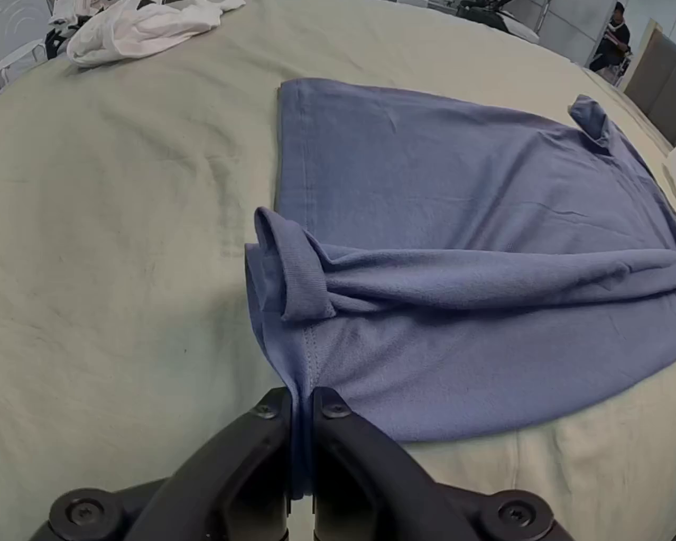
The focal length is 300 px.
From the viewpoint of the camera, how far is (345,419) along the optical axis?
8.6 centimetres

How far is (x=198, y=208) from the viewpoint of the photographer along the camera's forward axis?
18.1cm

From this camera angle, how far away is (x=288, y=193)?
0.195 metres

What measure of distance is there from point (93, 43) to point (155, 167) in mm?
368

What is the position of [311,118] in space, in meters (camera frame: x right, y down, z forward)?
(-0.020, -0.131, 0.237)

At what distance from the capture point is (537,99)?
14.28 inches

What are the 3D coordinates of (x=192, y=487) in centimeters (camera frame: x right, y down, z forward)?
(-3.2, 5.1, 5.2)

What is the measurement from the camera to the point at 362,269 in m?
0.161

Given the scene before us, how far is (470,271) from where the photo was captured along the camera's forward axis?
168 millimetres

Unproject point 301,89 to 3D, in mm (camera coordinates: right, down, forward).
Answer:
(-32, -181, 263)

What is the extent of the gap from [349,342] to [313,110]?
20.6cm

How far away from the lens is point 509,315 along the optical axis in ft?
0.586

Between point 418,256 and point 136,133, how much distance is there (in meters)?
0.264

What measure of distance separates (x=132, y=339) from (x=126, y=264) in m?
0.051

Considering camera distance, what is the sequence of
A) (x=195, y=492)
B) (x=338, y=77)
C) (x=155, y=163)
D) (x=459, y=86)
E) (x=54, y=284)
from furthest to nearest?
(x=459, y=86) > (x=338, y=77) > (x=155, y=163) > (x=54, y=284) > (x=195, y=492)

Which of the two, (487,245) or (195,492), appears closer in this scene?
(195,492)

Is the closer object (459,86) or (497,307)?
(497,307)

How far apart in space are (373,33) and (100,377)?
56.1 cm

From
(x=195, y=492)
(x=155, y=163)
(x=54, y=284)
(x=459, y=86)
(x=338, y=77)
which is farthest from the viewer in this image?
(x=459, y=86)

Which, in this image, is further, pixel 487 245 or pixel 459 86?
pixel 459 86

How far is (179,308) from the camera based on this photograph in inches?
5.88

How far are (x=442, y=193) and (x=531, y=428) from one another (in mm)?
175

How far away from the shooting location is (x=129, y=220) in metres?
0.171
